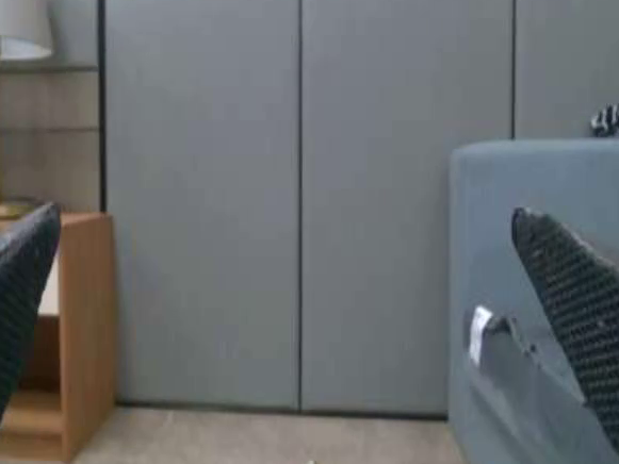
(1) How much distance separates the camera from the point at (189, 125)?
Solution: 129.8 cm.
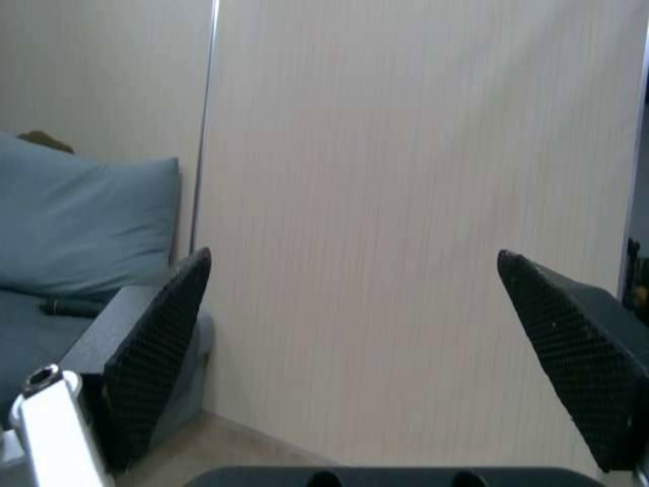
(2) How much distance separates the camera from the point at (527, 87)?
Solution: 86.7 cm.
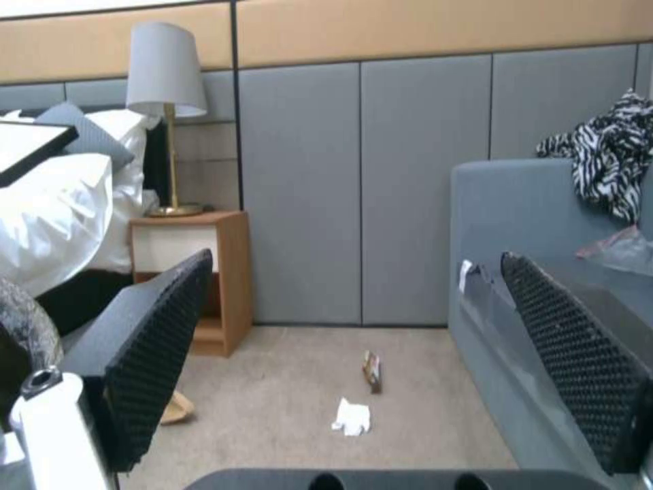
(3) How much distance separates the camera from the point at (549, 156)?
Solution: 121.4 cm.
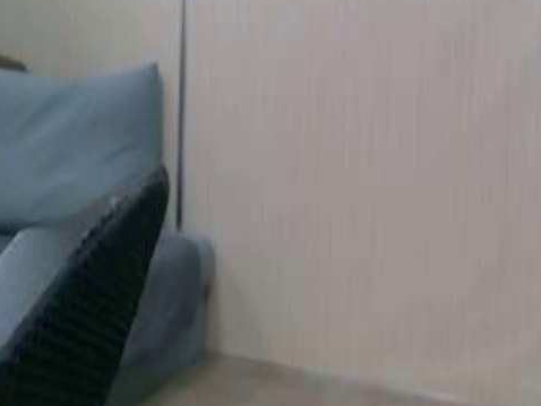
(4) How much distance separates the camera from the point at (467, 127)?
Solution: 142.2 cm.
